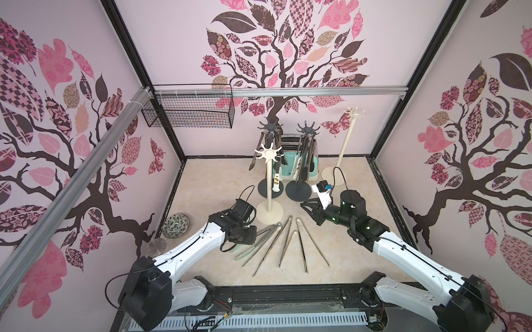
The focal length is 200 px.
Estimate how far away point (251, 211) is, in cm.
68.9
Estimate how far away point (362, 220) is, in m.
0.596
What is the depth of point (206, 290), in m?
0.633
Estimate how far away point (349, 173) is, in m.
1.136
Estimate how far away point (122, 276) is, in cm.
40.6
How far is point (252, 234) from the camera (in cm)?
73.3
